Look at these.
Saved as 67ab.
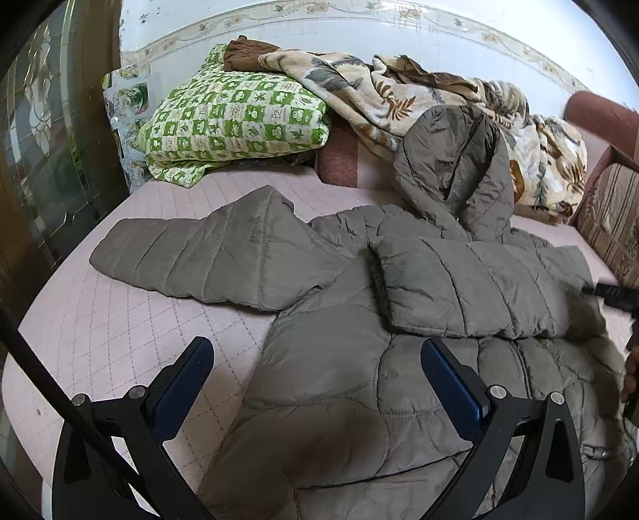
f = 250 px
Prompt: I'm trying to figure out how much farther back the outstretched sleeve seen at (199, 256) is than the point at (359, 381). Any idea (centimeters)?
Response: approximately 11.6 cm

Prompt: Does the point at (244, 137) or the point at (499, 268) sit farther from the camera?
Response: the point at (244, 137)

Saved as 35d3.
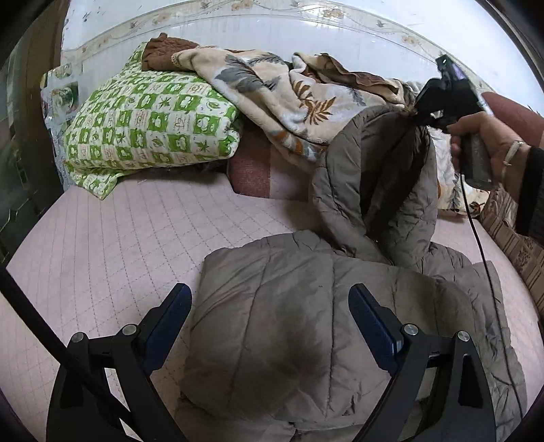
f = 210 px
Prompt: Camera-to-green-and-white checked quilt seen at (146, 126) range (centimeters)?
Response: approximately 30.7 cm

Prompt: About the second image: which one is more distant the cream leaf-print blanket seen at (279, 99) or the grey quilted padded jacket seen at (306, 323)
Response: the cream leaf-print blanket

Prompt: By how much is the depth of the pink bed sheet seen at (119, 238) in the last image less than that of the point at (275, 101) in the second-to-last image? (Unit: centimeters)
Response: 10.7 cm

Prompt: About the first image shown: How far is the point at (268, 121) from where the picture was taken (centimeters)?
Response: approximately 42.0 cm

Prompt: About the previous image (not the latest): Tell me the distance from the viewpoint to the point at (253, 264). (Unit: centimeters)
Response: approximately 24.5 cm

